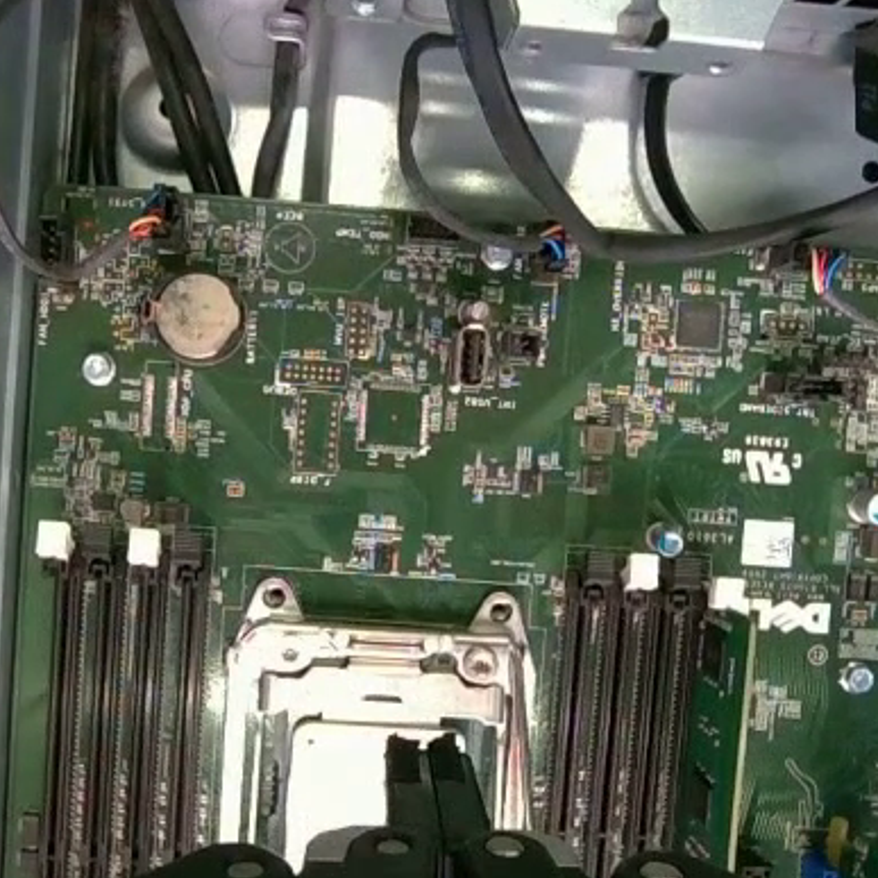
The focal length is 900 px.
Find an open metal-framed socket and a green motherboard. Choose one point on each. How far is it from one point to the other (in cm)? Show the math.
Open metal-framed socket: pixel (370, 652), depth ~ 22.0 cm
Green motherboard: pixel (409, 482), depth ~ 22.4 cm
Offset across the image ~ 4.3 cm
Depth offset = 22.4 - 22.0 = 0.4 cm
Total distance = sqrt(offset across the image**2 + depth offset**2) = sqrt(4.3**2 + 0.4**2) = 4.3 cm
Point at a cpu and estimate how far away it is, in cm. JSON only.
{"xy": [339, 788], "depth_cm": 21.9}
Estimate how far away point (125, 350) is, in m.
0.22
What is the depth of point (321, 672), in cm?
21.8
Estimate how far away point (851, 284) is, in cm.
22.7
